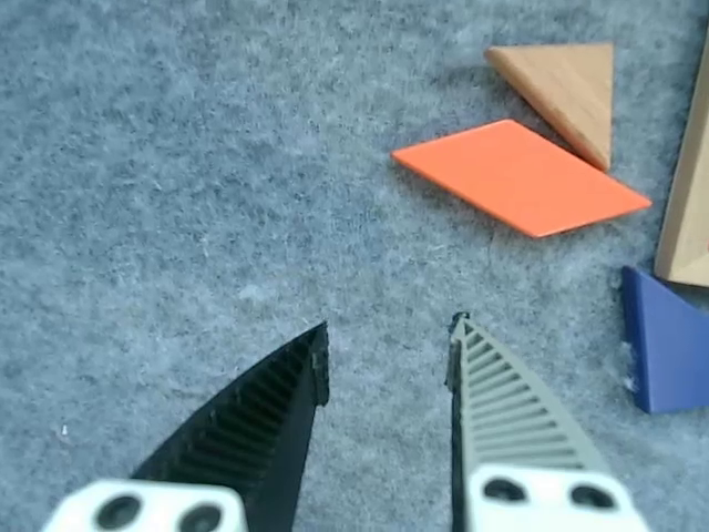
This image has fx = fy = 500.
Can you tell how far the point at (694, 338) is from the camera? Use m. Answer in JSON. -> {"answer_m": 0.147}
From the camera, how far is the orange parallelogram at (521, 178)? Use m. Answer in JSON. -> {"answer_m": 0.141}
Tell me whether the point at (281, 361) is closer to the camera than the point at (460, 234). Answer in JSON. -> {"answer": true}
What's the length of the vector from the orange parallelogram at (521, 178) to the point at (281, 361)? Use m. Answer in JSON. -> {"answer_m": 0.083}
Is the point at (94, 441) less than 0.1 meters away from where the picture was taken? Answer in JSON. -> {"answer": false}
